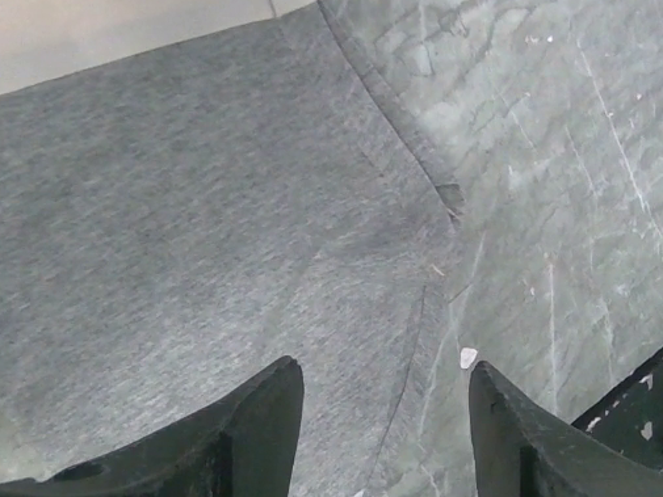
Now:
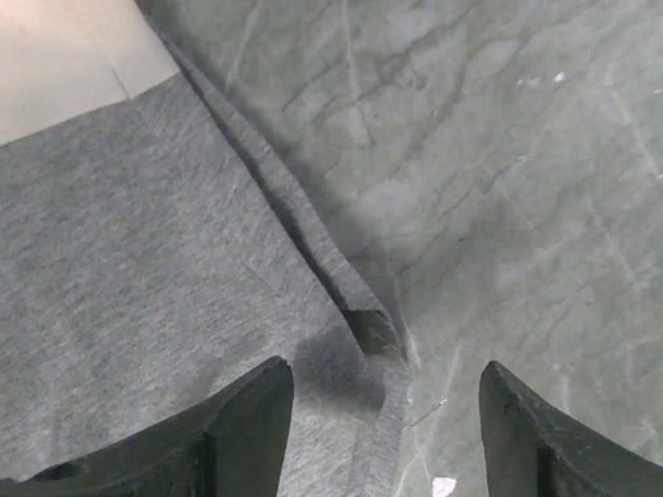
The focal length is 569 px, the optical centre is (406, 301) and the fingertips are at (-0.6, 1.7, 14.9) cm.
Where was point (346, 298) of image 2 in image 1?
[433, 177]
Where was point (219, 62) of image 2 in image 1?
[334, 0]
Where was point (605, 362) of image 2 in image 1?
[576, 252]
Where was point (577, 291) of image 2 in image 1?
[559, 196]
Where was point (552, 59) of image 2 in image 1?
[546, 26]
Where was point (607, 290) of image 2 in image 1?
[577, 196]
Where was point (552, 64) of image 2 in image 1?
[546, 29]
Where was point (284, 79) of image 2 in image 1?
[376, 19]
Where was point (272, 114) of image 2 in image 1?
[367, 44]
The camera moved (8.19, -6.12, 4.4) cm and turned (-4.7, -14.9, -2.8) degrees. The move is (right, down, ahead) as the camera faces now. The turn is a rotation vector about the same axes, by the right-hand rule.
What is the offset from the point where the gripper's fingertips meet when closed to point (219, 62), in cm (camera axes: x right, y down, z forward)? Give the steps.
In image 1: (334, 0)
Lens distortion: small
Corrected for the turn = (334, 0) rotated by (4.7, 14.9, 2.8) degrees = (500, -64)
Parallax in x = 500 - 219 = 281 px
Pixels from centre = 500 - 406 = 94 px
Depth = (focal length · move right - pixels from centre · move ahead) / parallax = (569 · 8.19 - 94 · 4.4) / 281 = (4660.11 - 413.6) / 281 = 4246.51 / 281 = 15.1 cm
Right of the camera = (x - centre x) · depth / focal length = (219 - 406) · 15.1 / 569 = -5.0 cm
Down from the camera = (y - centre y) · depth / focal length = (62 - 301) · 15.1 / 569 = -6.3 cm
From the fingertips = (right, down, depth) - fingertips = (-5.0, -6.3, 15.1) - (-0.6, 1.7, 14.9) = (-4.4, -8.0, 0.2) cm
Between the fingers? no
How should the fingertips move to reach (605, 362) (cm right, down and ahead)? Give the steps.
In image 1: (576, 252)
Lens distortion: small
Corrected for the turn = (576, 252) rotated by (4.7, 14.9, 2.8) degrees = (762, 209)
Parallax in x = 762 - 605 = 157 px
Pixels from centre = 762 - 406 = 356 px
Depth = (focal length · move right - pixels from centre · move ahead) / parallax = (569 · 8.19 - 356 · 4.4) / 157 = (4660.11 - 1566.4) / 157 = 3093.71 / 157 = 19.7 cm
Right of the camera = (x - centre x) · depth / focal length = (605 - 406) · 19.7 / 569 = 6.9 cm
Down from the camera = (y - centre y) · depth / focal length = (362 - 301) · 19.7 / 569 = 2.1 cm
From the fingertips = (right, down, depth) - fingertips = (6.9, 2.1, 19.7) - (-0.6, 1.7, 14.9) = (7.5, 0.4, 4.8) cm
Between the fingers? no
